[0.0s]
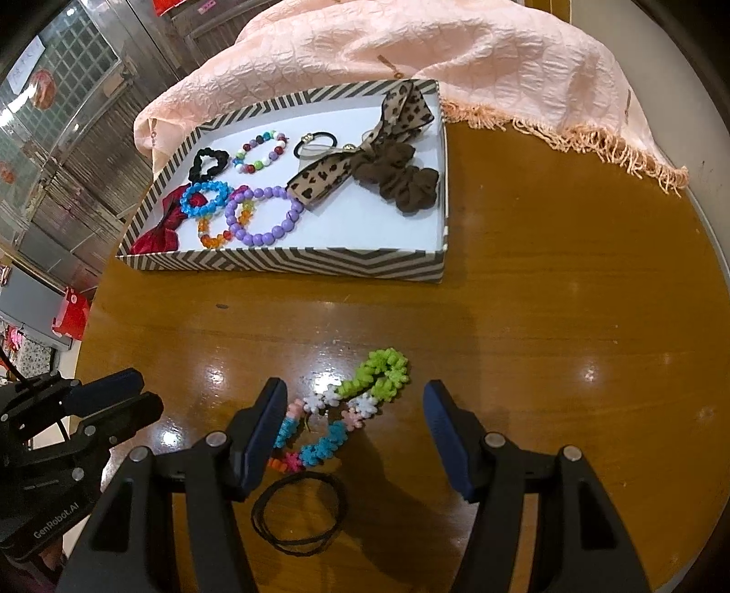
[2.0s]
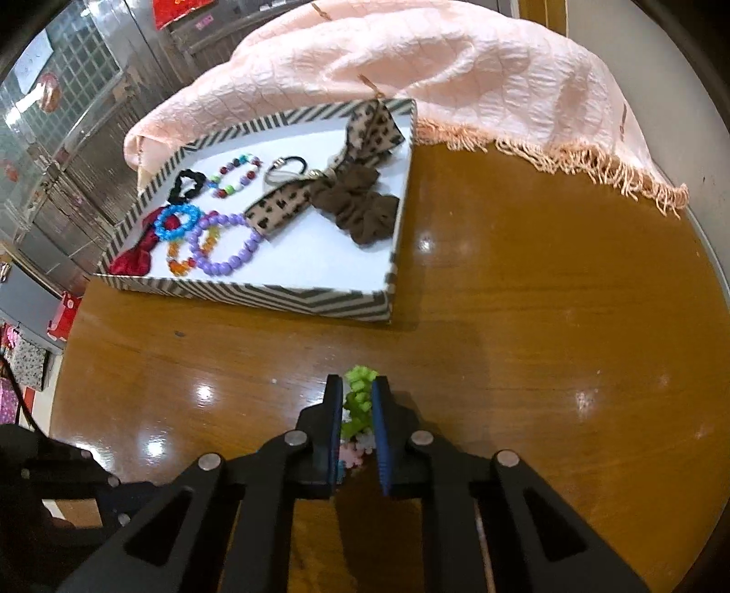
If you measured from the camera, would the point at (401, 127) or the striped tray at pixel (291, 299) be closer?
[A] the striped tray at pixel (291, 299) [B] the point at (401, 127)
A
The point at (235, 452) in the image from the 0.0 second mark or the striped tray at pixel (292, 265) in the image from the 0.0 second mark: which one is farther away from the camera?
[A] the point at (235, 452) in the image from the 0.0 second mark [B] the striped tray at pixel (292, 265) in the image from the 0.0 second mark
B
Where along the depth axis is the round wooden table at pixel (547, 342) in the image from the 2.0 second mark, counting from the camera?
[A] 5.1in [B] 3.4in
A
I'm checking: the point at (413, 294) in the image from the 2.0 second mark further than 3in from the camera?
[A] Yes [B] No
A
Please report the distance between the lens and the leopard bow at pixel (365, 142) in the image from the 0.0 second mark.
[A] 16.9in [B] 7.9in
B
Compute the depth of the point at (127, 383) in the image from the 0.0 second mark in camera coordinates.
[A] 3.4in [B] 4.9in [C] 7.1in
B
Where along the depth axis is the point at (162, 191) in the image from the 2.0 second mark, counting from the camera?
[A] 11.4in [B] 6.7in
A
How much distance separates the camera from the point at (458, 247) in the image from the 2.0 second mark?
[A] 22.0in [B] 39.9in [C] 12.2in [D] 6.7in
D
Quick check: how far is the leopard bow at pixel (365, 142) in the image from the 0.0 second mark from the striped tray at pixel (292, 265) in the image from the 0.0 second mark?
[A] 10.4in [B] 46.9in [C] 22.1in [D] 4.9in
D
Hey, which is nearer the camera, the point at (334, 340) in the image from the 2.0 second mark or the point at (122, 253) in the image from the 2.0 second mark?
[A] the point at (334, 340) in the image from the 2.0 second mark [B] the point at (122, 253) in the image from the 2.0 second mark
A
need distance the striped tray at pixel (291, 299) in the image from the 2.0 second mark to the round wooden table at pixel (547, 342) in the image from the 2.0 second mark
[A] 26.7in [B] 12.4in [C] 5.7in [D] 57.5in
C
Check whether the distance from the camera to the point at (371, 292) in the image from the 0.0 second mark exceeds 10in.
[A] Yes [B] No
B
